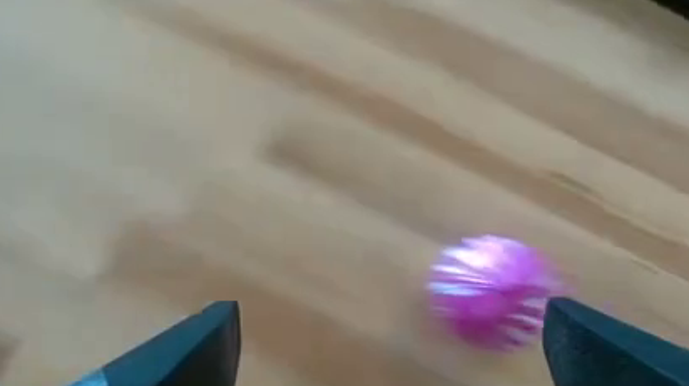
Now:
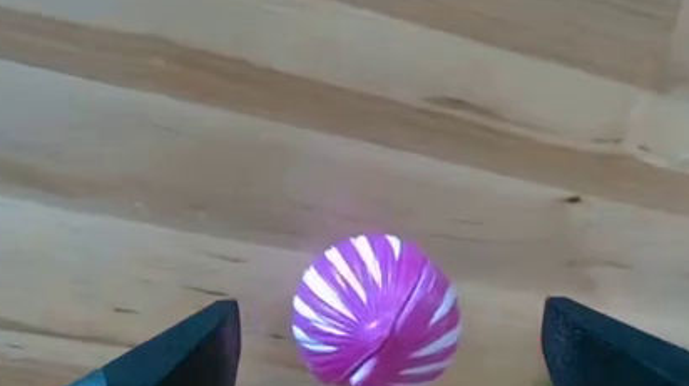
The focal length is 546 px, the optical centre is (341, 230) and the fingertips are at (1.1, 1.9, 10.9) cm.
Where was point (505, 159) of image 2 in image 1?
[598, 224]
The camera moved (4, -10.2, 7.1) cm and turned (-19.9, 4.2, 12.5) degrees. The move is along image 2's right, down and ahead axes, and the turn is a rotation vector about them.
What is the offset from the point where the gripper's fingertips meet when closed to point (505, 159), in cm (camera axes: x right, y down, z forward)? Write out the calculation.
Match in image 1: (598, 224)
Lens distortion: small
Corrected for the turn = (598, 224) rotated by (19.9, -4.2, -12.5) degrees = (541, -26)
Shift in y = -26 - 159 = -185 px
Pixels from centre = -26 - 230 = -256 px
Depth = (focal length * move down - pixels from centre * move ahead) / shift = (546 * (-10.2) - (-256) * 7.1) / (-185) = (-5569.2 - (-1817.6)) / (-185) = -3751.6 / (-185) = 20.3 cm
Right of the camera = (x - centre x) * depth / focal length = (505 - 341) * 20.3 / 546 = 6.1 cm
Down from the camera = (y - centre y) * depth / focal length = (159 - 230) * 20.3 / 546 = -2.6 cm
Offset = (right, down, depth) - fingertips = (6.1, -2.6, 20.3) - (1.1, 1.9, 10.9) = (5.0, -4.5, 9.4) cm
Between the fingers? no
